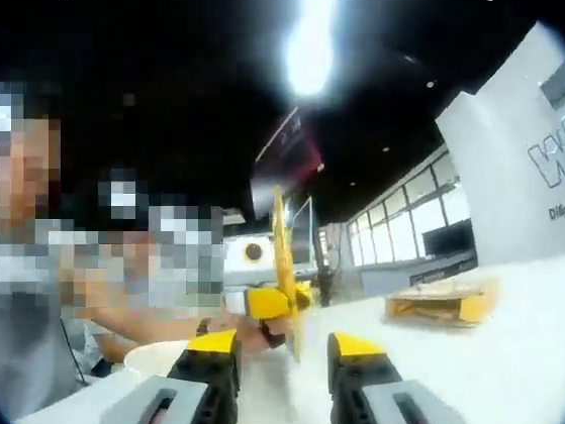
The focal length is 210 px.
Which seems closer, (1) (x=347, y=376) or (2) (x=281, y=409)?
(1) (x=347, y=376)

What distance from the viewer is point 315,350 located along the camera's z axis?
0.273m

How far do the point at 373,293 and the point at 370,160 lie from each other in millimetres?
2149

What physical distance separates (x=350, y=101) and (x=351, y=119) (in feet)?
1.040

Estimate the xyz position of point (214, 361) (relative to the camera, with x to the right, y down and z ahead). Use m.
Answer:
(-0.028, 0.060, 0.067)

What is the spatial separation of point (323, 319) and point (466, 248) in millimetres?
3072

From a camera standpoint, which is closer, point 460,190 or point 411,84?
point 411,84

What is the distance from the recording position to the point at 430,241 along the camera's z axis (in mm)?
3092

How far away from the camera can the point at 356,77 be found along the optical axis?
1843mm

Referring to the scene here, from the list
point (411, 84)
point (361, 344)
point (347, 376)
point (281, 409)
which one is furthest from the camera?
point (411, 84)

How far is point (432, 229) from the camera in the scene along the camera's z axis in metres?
3.206

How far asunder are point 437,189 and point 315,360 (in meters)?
3.981

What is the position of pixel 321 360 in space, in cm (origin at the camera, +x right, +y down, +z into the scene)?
(5.4, 20.1, 23.4)

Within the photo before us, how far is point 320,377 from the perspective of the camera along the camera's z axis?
0.187m

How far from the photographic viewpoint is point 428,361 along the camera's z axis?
0.504 feet

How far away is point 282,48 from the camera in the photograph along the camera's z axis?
59.78 inches

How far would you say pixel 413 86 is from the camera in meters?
1.833

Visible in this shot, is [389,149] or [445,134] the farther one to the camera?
[389,149]

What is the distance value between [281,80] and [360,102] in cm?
98.7

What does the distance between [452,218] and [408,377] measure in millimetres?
3769

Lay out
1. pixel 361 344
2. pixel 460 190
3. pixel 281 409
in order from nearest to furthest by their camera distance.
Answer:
pixel 361 344
pixel 281 409
pixel 460 190

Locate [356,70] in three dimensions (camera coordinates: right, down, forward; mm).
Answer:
(753, -1502, 1758)

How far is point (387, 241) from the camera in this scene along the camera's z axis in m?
4.439
